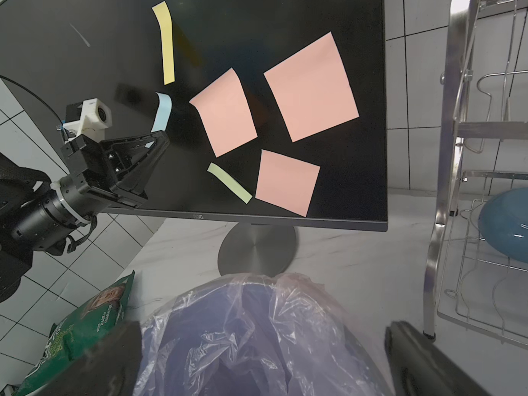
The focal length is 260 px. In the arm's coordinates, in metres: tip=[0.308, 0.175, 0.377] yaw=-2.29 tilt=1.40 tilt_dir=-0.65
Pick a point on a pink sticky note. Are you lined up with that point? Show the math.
Pink sticky note: at (220, 103)
Going straight down, the gripper lands: below the picture
Offset right in the picture ~ -0.060 m
Offset up in the picture ~ 0.267 m
Picture right, in the arm's axes = (cos(yaw), sin(yaw)) = (cos(-2.29), sin(-2.29)) = (-0.659, -0.752)
Picture up, in the arm's axes = (-sin(yaw), cos(yaw)) = (0.752, -0.659)
Move = offset right * picture right + offset up * picture up = -0.060 * (-0.659, -0.752) + 0.267 * (0.752, -0.659) = (0.240, -0.131) m
Goal = tip + move = (0.308, 0.175) + (0.240, -0.131) = (0.548, 0.044) m
Distance to move = sqrt(0.240**2 + (-0.131)**2) = 0.273 m
Lined up (within 0.02 m)? 0.273 >= 0.02, so no
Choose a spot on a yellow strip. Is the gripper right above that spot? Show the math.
Yellow strip: at (161, 9)
Going straight down, the gripper lands: below the picture
Offset right in the picture ~ -0.080 m
Offset up in the picture ~ 0.285 m
Picture right, in the arm's axes = (cos(yaw), sin(yaw)) = (cos(-2.29), sin(-2.29)) = (-0.659, -0.752)
Picture up, in the arm's axes = (-sin(yaw), cos(yaw)) = (0.752, -0.659)
Move = offset right * picture right + offset up * picture up = -0.080 * (-0.659, -0.752) + 0.285 * (0.752, -0.659) = (0.267, -0.128) m
Goal = tip + move = (0.308, 0.175) + (0.267, -0.128) = (0.575, 0.047) m
Distance to move = sqrt(0.267**2 + (-0.128)**2) = 0.296 m
Lined up (within 0.02 m)? 0.296 >= 0.02, so no
